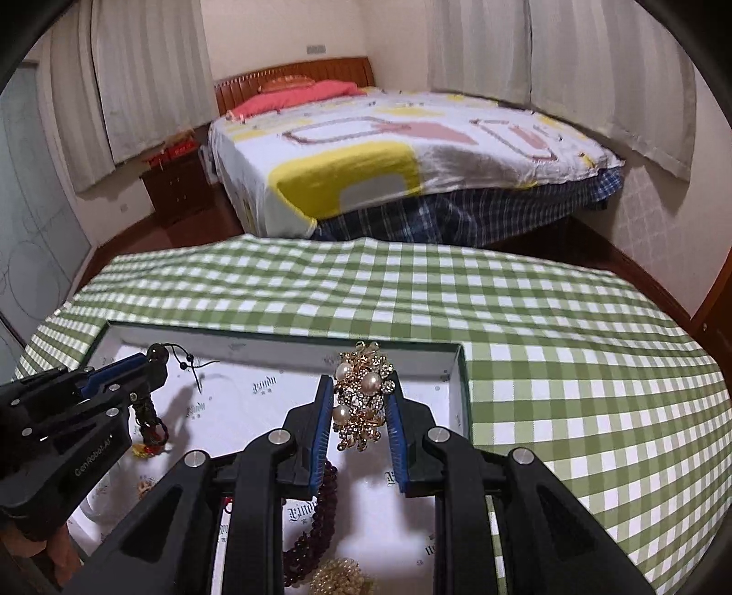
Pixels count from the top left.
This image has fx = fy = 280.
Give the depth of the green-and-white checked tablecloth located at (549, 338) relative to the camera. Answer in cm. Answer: roughly 18.4 centimeters
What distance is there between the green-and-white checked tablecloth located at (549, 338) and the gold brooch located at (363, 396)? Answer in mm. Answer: roughly 165 millimeters
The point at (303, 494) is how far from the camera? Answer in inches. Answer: roughly 2.5 inches
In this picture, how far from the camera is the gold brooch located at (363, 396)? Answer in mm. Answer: roughly 118 millimeters
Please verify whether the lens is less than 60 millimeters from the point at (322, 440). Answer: no
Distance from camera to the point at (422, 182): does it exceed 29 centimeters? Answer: yes
